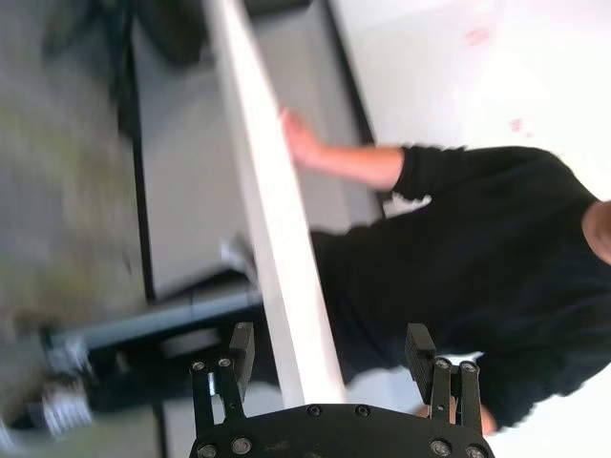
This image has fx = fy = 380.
As far as I can tell, pixel (x=86, y=159) is 1358 mm from the camera.
The distance separating pixel (x=363, y=197) and pixel (x=120, y=441) is roughly 1144 mm.
A straight line from pixel (x=86, y=159) to pixel (x=596, y=402) would be 1848 mm long.
From the viewpoint of this photo, pixel (x=536, y=429) is 1130 mm away.
Pixel (x=363, y=197) lies at roughly 1433 mm from the camera.
